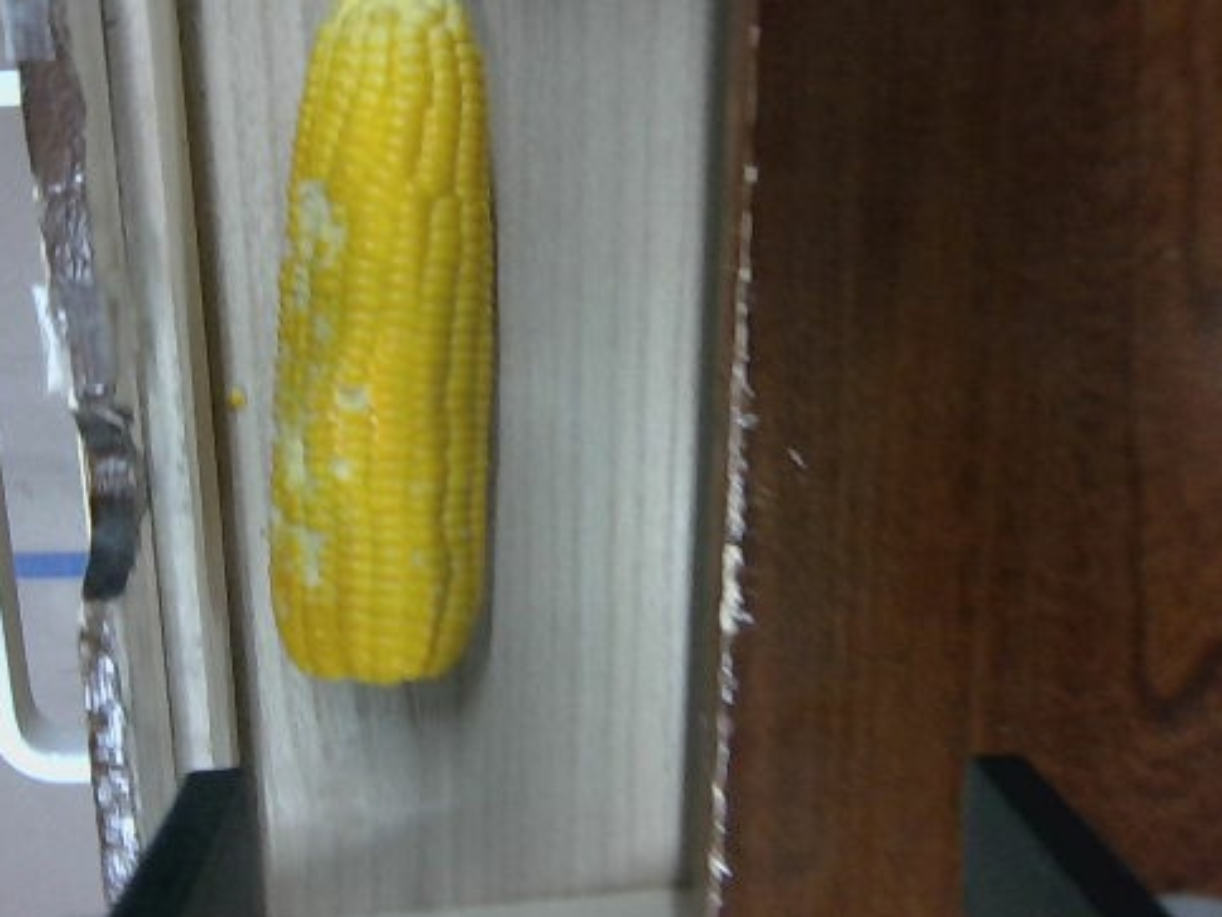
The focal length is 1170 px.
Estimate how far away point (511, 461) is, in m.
0.28
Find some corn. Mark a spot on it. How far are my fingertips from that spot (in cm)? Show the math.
Where the fingertips would meet: pixel (597, 788), depth ~ 16.0 cm
Corn: pixel (385, 365), depth ~ 24.0 cm
Forward = object depth - fingertip depth = 24.0 - 16.0 = 8.0 cm
Right of the fingertips ~ -3.7 cm
Down from the fingertips ~ -5.8 cm
Distance = sqrt(forward**2 + right**2 + down**2) = sqrt(8.0**2 + (-3.7)**2 + (-5.8)**2) = 10.6 cm
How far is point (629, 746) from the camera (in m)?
0.30
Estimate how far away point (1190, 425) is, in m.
0.25
